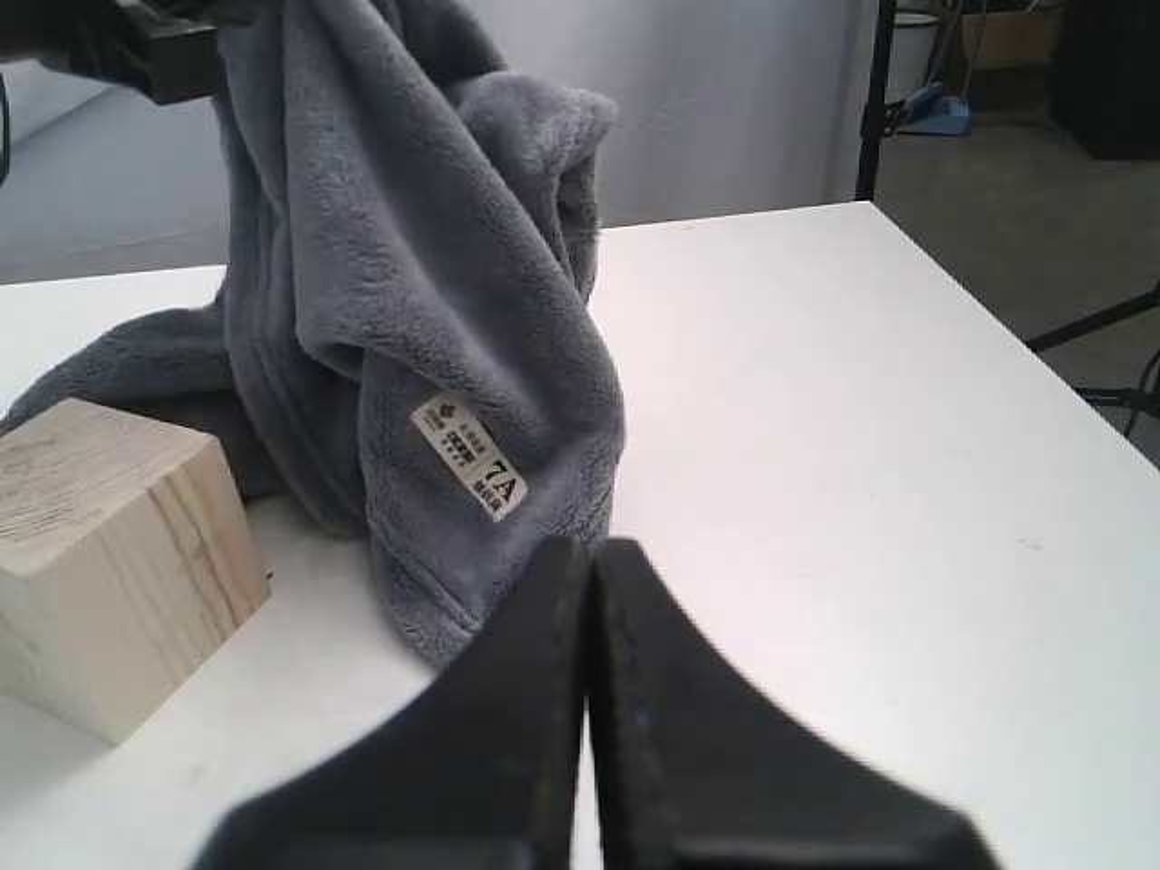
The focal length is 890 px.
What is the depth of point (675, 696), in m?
0.077
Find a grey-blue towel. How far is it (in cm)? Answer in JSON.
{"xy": [410, 290], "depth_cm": 29.4}
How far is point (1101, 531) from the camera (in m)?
0.370
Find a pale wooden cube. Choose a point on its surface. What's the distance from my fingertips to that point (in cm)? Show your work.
Where the fingertips would meet: pixel (589, 650), depth ≈ 12.0 cm
Pale wooden cube: pixel (115, 557), depth ≈ 28.7 cm
Forward = object depth - fingertip depth = 28.7 - 12.0 = 16.7 cm
Right of the fingertips ≈ -14.9 cm
Down from the fingertips ≈ 1.7 cm
Total distance = √(forward² + right² + down²) = √(16.7² + (-14.9)² + 1.7²) = 22.4 cm
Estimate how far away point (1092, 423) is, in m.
0.432
